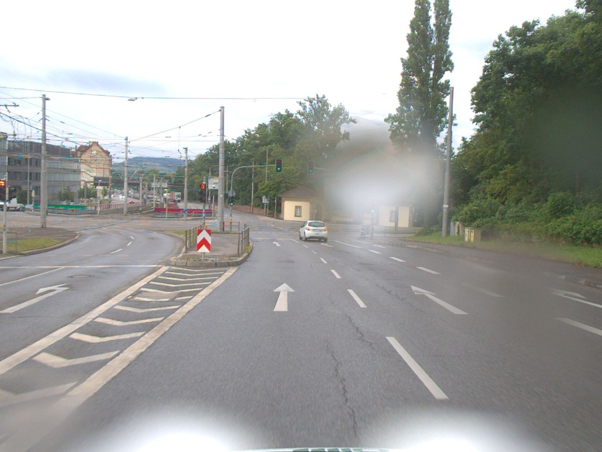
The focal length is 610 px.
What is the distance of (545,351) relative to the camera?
7.50 m

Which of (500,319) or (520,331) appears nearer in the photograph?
(520,331)

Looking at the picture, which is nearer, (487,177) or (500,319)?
(500,319)

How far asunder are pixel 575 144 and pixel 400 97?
25287mm

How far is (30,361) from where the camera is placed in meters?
6.68

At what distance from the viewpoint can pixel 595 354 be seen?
7.46 metres

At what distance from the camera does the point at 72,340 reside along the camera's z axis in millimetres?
7893

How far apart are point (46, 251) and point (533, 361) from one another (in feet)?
86.9

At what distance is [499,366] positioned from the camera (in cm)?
671

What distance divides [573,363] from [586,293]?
8.21 m

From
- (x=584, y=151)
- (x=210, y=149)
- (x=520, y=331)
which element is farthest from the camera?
(x=210, y=149)

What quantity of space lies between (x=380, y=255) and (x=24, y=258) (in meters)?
15.4

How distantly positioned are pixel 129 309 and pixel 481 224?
1174 inches

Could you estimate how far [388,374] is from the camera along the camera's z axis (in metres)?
6.30

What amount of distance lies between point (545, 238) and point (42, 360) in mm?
27312

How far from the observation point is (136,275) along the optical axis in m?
17.7

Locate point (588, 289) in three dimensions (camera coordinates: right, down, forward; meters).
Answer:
(7.21, 1.50, 15.16)

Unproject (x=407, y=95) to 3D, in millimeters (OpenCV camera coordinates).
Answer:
(9942, -11578, 56436)

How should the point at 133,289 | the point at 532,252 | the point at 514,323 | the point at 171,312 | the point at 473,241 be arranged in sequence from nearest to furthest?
the point at 514,323
the point at 171,312
the point at 133,289
the point at 532,252
the point at 473,241

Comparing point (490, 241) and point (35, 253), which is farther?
point (490, 241)

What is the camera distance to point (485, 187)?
48438 mm

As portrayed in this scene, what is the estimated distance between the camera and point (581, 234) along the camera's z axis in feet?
83.8

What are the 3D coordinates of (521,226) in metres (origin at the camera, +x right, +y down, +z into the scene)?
(11.95, 0.02, 32.73)
